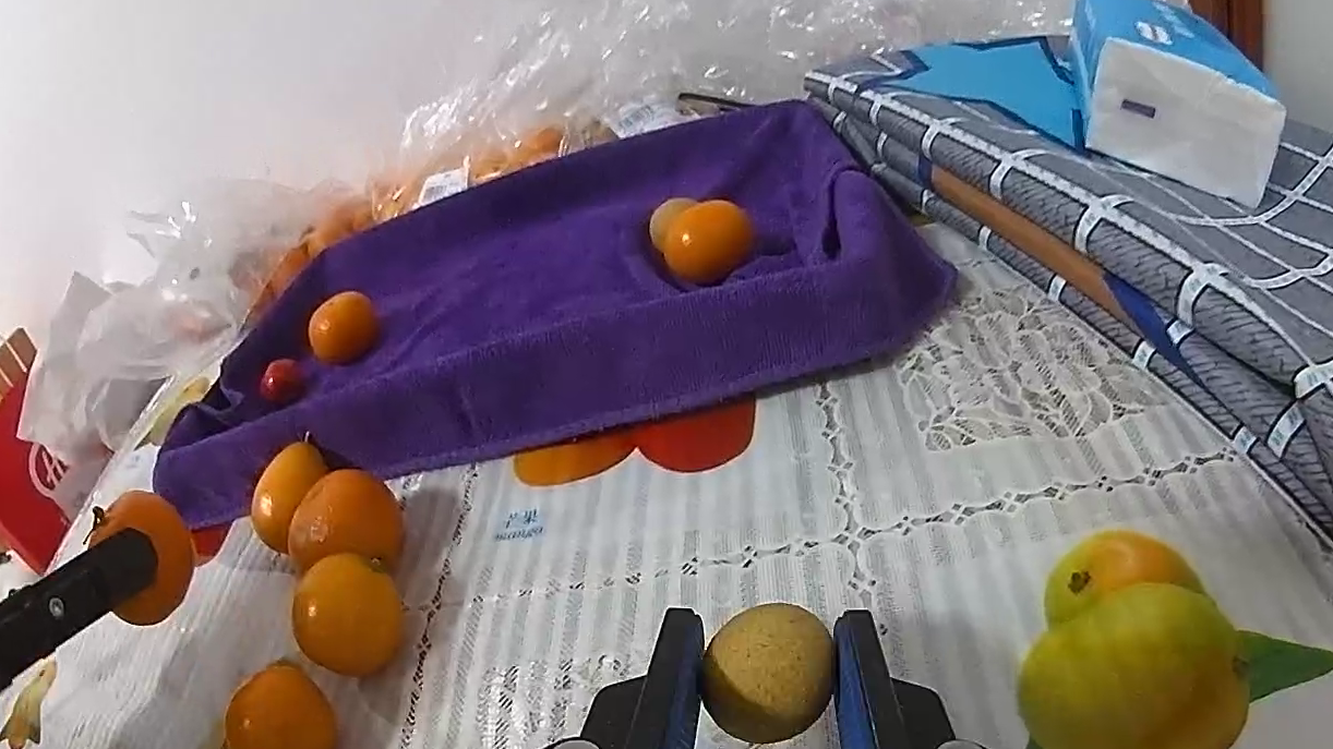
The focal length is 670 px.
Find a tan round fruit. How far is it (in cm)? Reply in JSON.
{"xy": [769, 660], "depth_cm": 10.7}
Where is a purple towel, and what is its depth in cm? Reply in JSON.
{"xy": [503, 374], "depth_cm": 20.1}
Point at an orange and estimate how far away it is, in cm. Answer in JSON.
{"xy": [278, 724], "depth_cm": 12.6}
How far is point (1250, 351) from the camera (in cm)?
13.6
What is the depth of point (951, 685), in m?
0.132
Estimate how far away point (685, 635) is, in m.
0.111
